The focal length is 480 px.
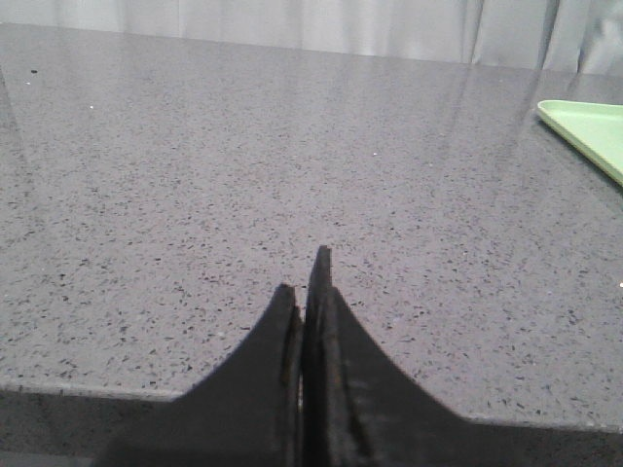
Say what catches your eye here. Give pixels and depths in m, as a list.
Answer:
- tray [589, 131]: 0.464 m

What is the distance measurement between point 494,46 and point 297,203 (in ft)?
1.838

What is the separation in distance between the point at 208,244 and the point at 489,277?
14.7 cm

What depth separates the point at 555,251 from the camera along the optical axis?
0.896ft

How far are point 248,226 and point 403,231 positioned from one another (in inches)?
3.57

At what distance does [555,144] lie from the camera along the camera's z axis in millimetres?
433

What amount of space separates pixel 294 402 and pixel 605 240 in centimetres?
27.3

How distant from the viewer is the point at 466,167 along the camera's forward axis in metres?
0.371

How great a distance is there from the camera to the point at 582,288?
0.802ft

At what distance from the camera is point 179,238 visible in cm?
25.7

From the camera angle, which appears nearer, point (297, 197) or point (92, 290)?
point (92, 290)

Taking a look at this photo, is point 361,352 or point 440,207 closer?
point 361,352

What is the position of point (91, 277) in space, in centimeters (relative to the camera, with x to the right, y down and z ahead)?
(-10.3, 3.1, 22.4)

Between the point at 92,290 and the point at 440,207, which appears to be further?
the point at 440,207

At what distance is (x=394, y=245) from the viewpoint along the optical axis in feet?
0.875

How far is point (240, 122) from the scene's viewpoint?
42.7 cm

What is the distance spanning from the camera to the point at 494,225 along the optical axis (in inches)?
11.57

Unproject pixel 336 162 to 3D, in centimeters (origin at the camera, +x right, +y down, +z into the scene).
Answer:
(1.8, -3.7, 36.2)
